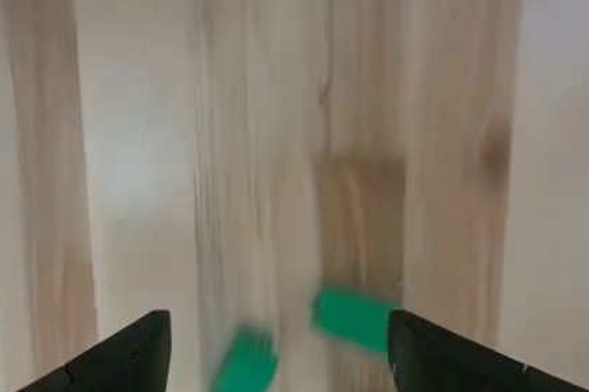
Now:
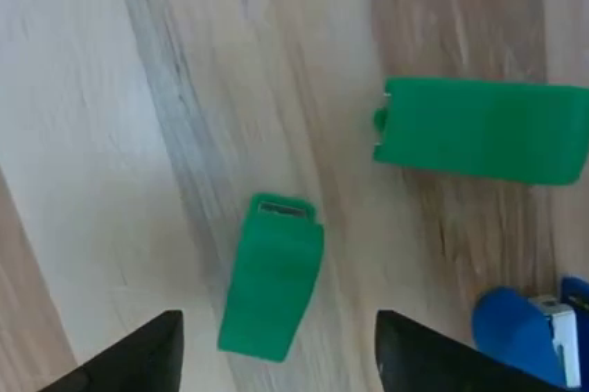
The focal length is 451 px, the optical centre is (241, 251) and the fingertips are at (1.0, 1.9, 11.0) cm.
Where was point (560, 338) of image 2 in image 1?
out of view
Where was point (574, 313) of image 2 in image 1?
out of view
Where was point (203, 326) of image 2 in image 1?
out of view
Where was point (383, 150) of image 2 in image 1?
[314, 323]
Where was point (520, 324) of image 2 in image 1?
out of view
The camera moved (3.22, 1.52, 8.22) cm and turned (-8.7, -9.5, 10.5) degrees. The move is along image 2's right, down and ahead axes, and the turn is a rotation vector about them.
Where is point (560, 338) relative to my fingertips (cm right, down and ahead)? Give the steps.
Match in image 1: out of view, so can't triangulate
Estimated depth ≈ 10.1 cm
Right of the camera ≈ 7.3 cm
Down from the camera ≈ 2.0 cm
Offset = (right, down, depth) − fingertips = (7.3, 2.0, 10.1) − (1.0, 1.9, 11.0) = (6.3, 0.1, -0.9) cm
Is that point where the fingertips would close? no
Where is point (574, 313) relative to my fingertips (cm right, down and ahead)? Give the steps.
Match in image 1: out of view, so can't triangulate
Estimated depth ≈ 10.0 cm
Right of the camera = (x − centre x) × depth / focal length = (574 − 241) × 10.0 / 451 = 7.4 cm
Down from the camera = (y − centre y) × depth / focal length = (313 − 251) × 10.0 / 451 = 1.4 cm
Offset = (right, down, depth) − fingertips = (7.4, 1.4, 10.0) − (1.0, 1.9, 11.0) = (6.4, -0.5, -1.0) cm
Is that point where the fingertips would close? no
